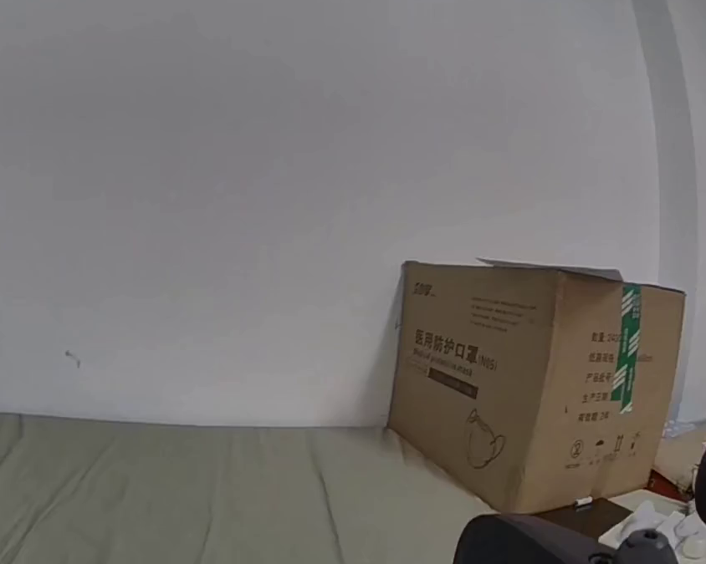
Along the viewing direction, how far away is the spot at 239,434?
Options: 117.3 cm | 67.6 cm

117.3 cm

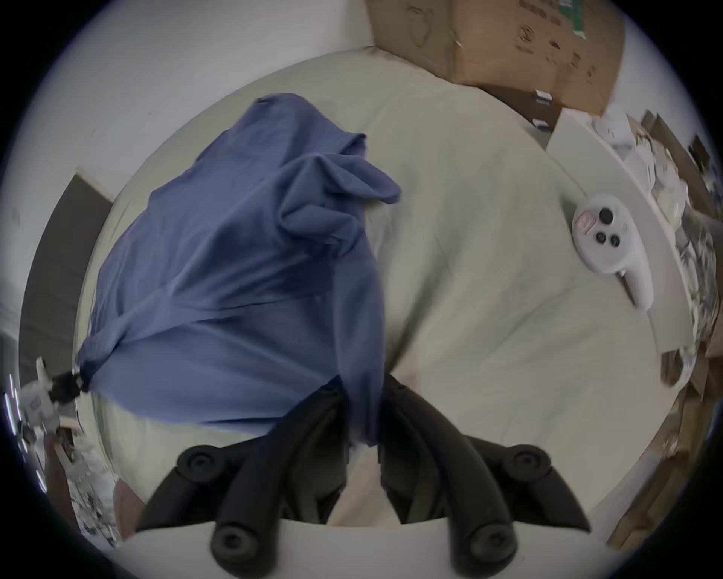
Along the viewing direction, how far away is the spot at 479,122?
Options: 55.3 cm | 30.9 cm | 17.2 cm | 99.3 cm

17.2 cm

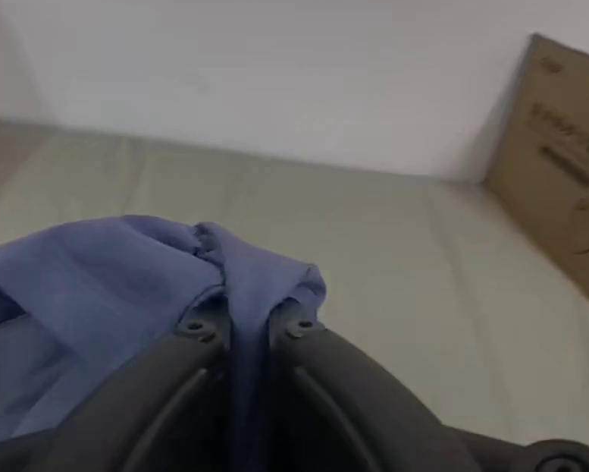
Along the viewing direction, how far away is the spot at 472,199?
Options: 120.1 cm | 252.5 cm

120.1 cm

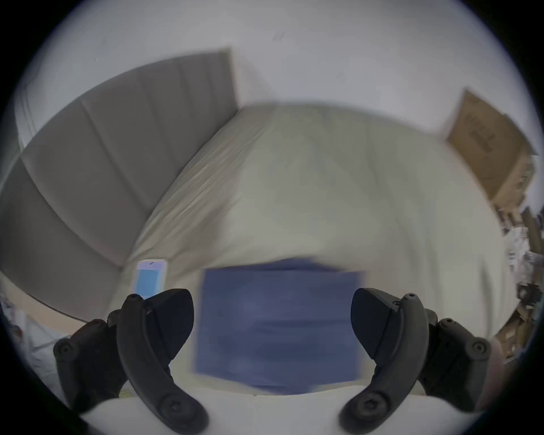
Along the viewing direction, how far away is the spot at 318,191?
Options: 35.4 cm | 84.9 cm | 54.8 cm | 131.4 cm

35.4 cm

